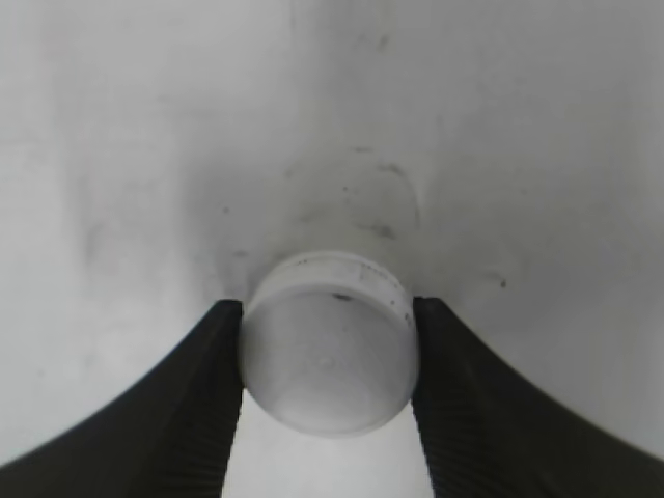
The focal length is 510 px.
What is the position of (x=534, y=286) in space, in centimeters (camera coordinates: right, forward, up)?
(4.5, 11.4, -1.3)

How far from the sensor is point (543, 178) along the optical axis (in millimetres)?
107

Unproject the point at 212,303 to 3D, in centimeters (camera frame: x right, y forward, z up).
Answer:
(-2.9, 12.3, -1.8)

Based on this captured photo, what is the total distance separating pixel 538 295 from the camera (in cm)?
11.5

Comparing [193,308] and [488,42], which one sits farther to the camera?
[193,308]

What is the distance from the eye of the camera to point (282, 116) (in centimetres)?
10.7

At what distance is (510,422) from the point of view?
0.235 ft

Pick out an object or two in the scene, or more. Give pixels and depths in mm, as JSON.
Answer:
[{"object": "cap", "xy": [329, 358], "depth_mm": 103}]

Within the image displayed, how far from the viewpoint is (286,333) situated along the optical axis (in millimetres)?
103

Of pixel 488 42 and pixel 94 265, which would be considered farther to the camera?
pixel 94 265

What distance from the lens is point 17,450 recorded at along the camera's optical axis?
14.4cm

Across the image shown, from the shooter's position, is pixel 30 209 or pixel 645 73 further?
pixel 30 209

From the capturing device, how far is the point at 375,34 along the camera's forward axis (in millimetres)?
101

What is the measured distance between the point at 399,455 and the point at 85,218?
0.10 m

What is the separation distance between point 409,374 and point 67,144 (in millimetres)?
89

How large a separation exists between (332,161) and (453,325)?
42mm

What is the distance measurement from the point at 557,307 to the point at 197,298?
83 mm

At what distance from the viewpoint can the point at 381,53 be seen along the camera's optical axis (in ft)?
0.33
